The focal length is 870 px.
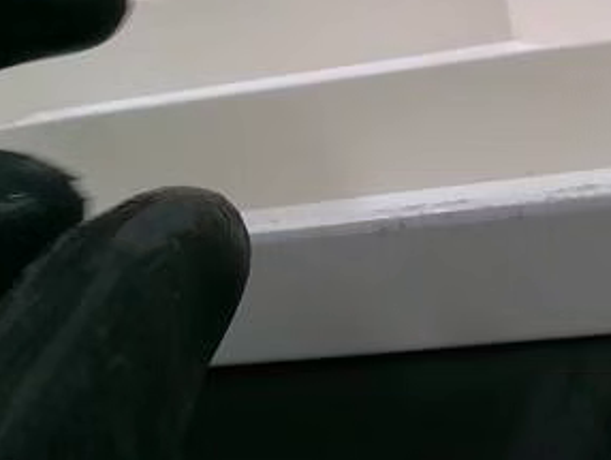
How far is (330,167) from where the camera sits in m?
0.16

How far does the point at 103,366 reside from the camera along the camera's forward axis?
7.0 cm

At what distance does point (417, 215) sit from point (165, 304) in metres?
0.06

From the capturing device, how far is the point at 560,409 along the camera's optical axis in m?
0.14

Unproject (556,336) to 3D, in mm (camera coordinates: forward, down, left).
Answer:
(147, 18, -43)

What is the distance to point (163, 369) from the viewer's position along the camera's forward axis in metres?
0.08

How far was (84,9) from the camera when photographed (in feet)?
0.41

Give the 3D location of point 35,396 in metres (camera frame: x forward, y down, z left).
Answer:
(0.065, 0.011, 0.018)

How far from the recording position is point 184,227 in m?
0.09

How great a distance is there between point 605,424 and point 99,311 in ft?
0.32

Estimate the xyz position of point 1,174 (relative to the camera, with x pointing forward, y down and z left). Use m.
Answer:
(0.108, -0.007, 0.035)

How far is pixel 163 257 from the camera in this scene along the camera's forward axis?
8.2cm

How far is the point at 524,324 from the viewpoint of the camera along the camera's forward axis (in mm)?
146

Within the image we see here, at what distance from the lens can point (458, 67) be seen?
0.485 ft
